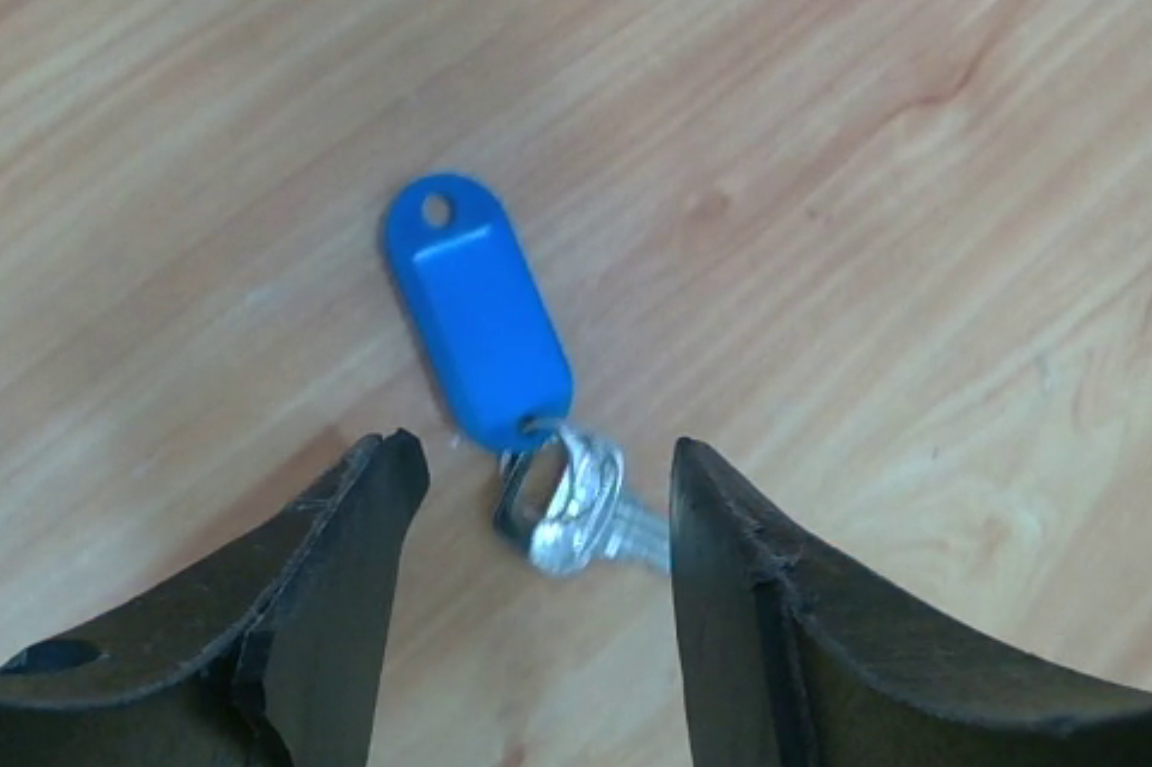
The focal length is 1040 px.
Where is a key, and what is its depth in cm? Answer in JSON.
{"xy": [589, 526], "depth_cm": 17.9}
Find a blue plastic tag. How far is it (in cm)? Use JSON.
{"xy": [450, 240], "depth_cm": 17.2}
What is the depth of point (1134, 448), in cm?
22.1
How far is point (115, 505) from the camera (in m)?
0.160
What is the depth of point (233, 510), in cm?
16.5
